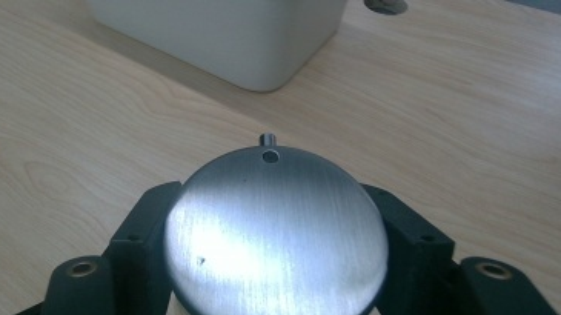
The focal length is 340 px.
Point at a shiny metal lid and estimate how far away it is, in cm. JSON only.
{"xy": [277, 249], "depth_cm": 6.2}
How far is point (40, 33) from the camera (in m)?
0.347
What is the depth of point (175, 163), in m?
0.248
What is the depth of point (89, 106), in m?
0.283
